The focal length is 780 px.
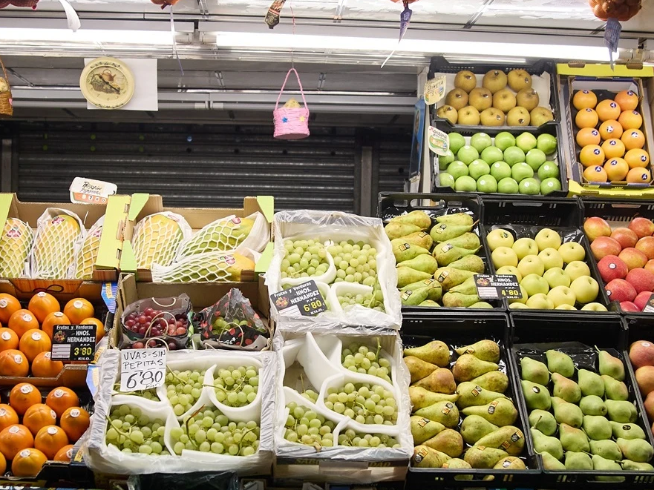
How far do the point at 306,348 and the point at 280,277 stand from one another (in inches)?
15.1

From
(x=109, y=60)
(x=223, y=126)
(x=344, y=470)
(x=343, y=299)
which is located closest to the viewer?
(x=344, y=470)

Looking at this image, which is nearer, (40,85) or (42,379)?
(42,379)

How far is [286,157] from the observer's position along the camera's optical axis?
7.27 metres

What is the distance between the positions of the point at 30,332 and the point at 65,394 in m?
0.38

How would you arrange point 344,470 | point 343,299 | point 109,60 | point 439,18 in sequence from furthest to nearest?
point 439,18 → point 109,60 → point 343,299 → point 344,470

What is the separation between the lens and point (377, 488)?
2.97m

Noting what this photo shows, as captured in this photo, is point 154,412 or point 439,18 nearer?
point 154,412

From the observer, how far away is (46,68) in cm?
606

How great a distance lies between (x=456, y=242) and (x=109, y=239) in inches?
68.1

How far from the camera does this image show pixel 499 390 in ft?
11.1

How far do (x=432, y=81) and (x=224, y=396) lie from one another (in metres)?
2.88

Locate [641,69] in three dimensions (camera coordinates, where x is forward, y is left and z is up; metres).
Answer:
(5.20, -2.02, 1.13)

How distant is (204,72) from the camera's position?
604cm

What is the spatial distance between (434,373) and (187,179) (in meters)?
4.42

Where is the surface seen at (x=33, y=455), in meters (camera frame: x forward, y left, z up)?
(2.94, 1.14, -0.82)

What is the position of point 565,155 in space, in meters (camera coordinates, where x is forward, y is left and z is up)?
(4.94, -1.47, 0.55)

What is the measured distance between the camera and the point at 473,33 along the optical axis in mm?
5781

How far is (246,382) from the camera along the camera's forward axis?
3092mm

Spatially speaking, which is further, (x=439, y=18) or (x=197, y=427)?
(x=439, y=18)

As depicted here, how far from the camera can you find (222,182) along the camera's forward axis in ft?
23.8

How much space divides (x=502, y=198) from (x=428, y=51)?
1.92m

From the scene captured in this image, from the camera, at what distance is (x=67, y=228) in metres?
3.95
